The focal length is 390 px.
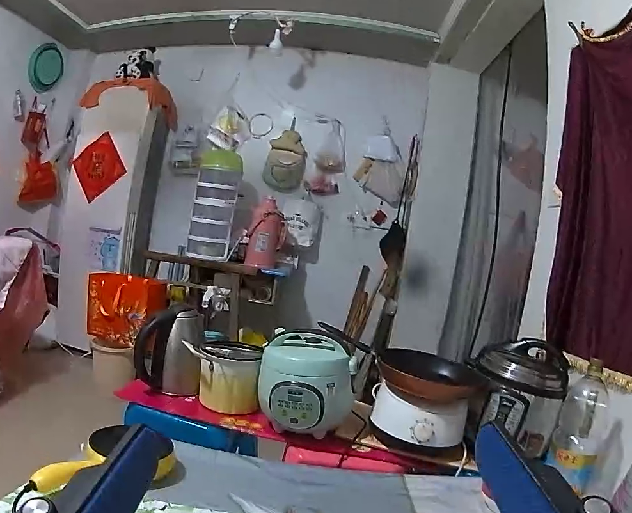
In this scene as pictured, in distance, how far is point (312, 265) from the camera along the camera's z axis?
2.418 meters

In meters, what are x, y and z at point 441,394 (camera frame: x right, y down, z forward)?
(0.257, 0.276, 0.739)

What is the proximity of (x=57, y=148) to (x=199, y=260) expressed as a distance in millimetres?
1552

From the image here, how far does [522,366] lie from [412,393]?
0.955 feet

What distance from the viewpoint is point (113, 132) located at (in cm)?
212.0

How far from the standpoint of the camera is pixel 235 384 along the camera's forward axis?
0.852m

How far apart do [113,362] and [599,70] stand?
2.263 meters

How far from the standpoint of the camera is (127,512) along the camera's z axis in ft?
0.247

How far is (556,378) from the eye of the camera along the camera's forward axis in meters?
0.762

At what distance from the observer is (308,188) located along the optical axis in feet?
7.897

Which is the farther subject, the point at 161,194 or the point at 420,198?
the point at 161,194

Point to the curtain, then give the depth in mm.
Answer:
(629,198), 709 mm

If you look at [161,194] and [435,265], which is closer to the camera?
[435,265]

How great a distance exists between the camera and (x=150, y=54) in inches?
87.48

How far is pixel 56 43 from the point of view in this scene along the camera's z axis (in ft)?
7.099

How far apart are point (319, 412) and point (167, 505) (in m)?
0.385

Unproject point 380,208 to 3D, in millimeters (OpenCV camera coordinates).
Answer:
(390, -296, 2379)

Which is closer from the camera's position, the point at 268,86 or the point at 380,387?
the point at 380,387
